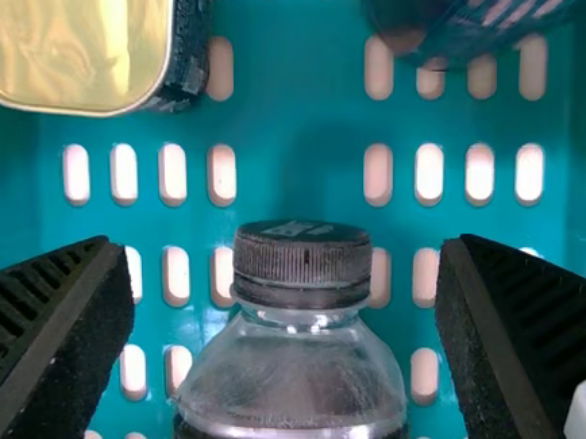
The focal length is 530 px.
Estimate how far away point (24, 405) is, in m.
0.073
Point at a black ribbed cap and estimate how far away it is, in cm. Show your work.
Location: (290, 265)
Edges: (234, 264), (370, 264)
Apparent span = 370 - 234 = 136 px
Real span ~ 3.7 cm
Distance = focal length * real span / apparent span = 530 * 3.7 / 136 = 14.4 cm
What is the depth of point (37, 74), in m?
0.138
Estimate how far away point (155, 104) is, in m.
0.153
